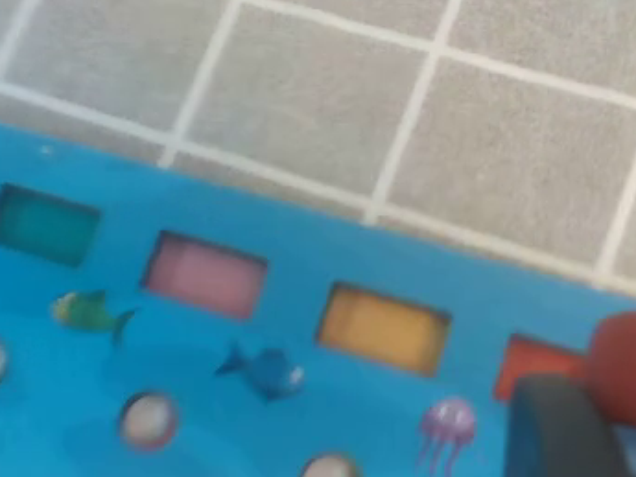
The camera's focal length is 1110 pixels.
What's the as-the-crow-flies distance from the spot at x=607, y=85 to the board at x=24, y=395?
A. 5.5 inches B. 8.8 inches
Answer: A
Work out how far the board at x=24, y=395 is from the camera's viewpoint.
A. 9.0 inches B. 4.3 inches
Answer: A
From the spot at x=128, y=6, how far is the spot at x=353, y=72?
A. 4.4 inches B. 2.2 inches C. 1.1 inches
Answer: B
